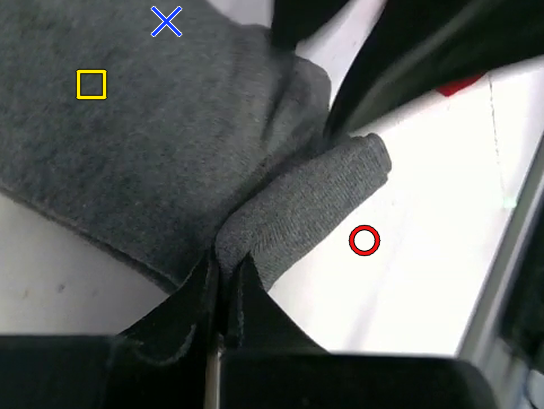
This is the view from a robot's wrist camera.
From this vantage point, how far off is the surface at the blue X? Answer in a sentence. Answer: The camera is separated from the surface at the blue X by 14.2 centimeters.
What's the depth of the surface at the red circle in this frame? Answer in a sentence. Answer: As far as I can tell, the surface at the red circle is 20.2 centimeters from the camera.
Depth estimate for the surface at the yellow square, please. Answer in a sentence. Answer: In camera coordinates, the surface at the yellow square has a depth of 12.9 centimeters.
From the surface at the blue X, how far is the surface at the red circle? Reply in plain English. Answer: Straight-line distance, the surface at the blue X to the surface at the red circle: 12.2 centimeters.
